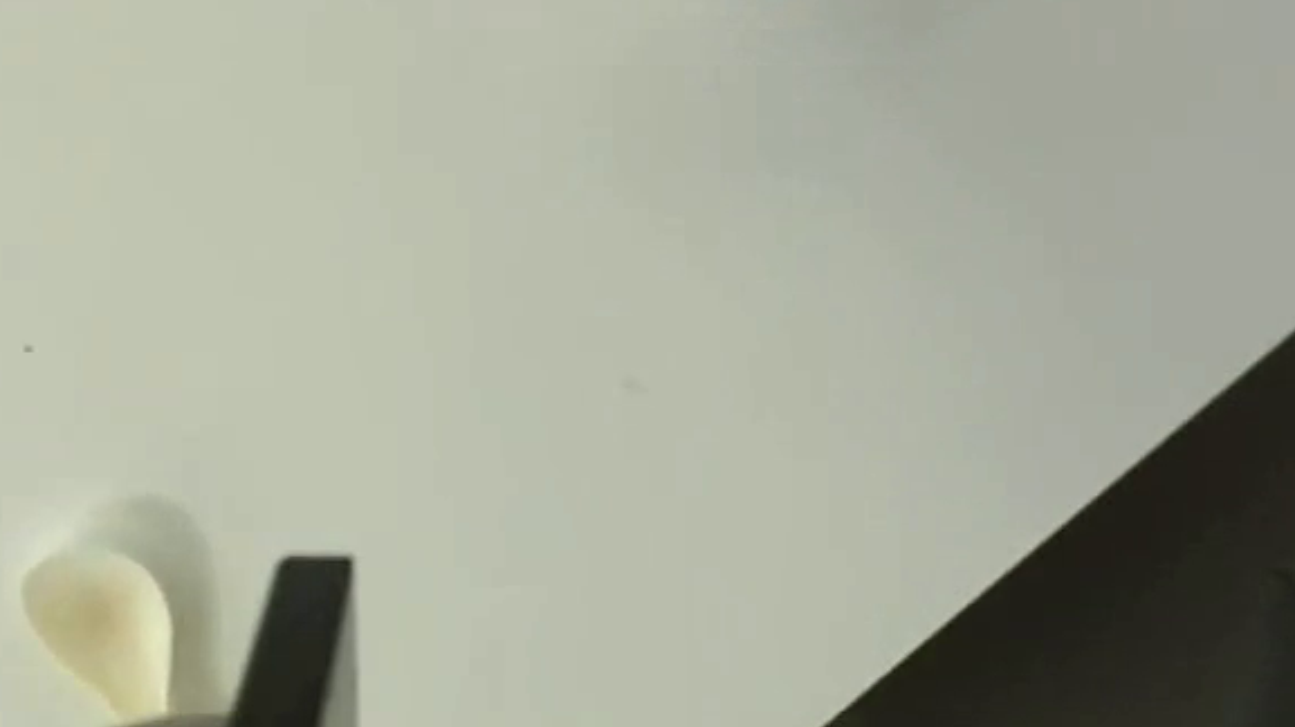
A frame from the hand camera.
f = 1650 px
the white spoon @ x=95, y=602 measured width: 5 cm.
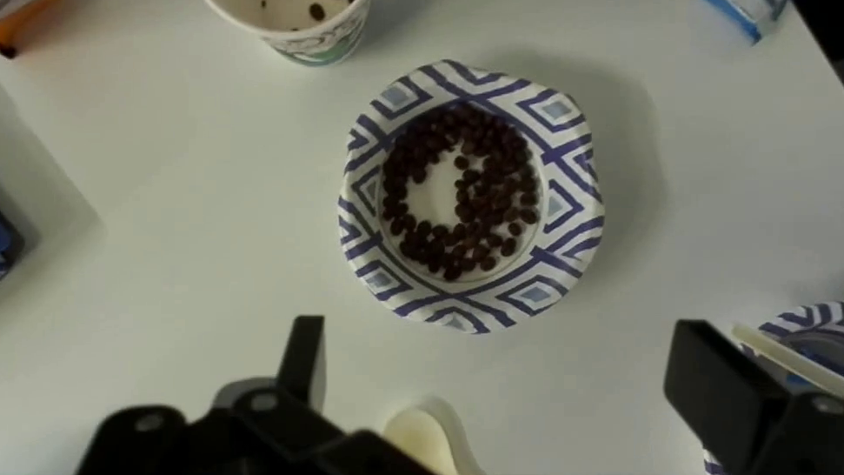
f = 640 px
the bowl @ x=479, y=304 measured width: 14 cm.
